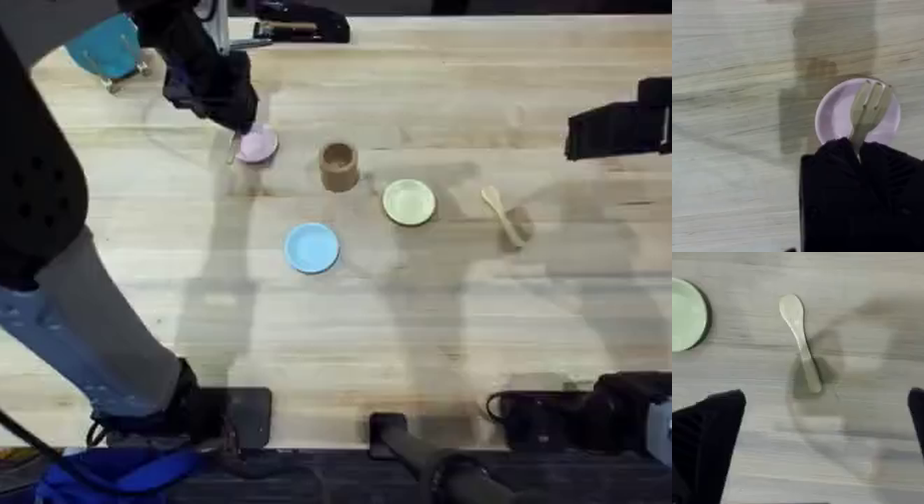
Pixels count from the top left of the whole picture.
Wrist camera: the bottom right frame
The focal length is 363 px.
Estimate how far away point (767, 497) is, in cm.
42.1
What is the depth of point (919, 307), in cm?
38.7
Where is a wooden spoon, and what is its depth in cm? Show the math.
Position in the image: (800, 341)
Endpoints: (788, 294), (811, 391)
Size in pixels = √((811 − 788)² + (391 − 294)²) = 100 px
True size ≈ 10.8 cm
Depth = focal length × true size / size in pixels = 363 × 10.8 / 100 = 39.2 cm
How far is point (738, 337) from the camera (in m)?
0.401
